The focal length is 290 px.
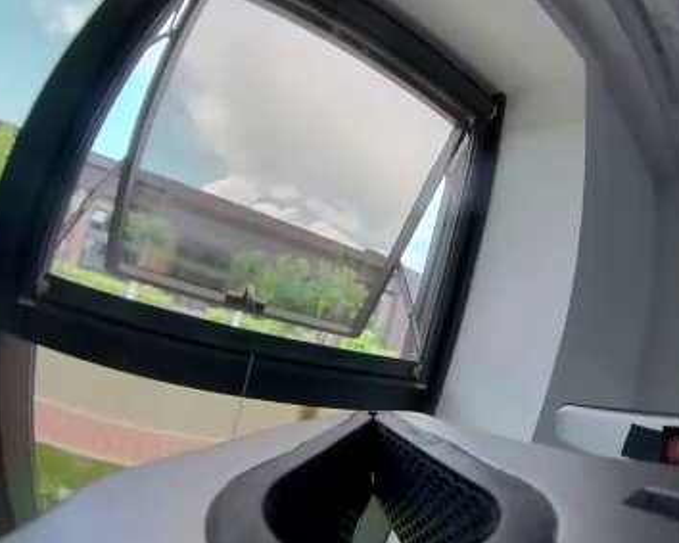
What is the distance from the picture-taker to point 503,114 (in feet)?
2.303

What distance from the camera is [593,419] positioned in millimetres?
119

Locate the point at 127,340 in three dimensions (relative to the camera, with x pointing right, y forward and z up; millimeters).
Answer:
(-354, 426, -113)

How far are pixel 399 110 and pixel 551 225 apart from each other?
505mm

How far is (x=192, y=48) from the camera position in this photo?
551 millimetres

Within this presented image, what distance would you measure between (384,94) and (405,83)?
0.214 ft

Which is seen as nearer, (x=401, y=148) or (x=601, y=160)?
(x=601, y=160)

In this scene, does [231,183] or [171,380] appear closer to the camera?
[171,380]

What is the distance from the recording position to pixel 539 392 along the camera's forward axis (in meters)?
0.440

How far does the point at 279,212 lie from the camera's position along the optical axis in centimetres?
74.9

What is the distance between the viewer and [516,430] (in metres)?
0.452

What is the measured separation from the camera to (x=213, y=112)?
2.031ft

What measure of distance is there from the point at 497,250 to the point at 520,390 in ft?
1.060

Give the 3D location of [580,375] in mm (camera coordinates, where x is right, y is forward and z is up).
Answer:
(520, 489, -230)

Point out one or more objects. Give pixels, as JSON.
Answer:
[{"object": "cord", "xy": [248, 373]}]

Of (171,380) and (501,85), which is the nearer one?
(171,380)

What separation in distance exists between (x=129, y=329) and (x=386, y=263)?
2.251ft

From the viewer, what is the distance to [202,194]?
26.78 inches
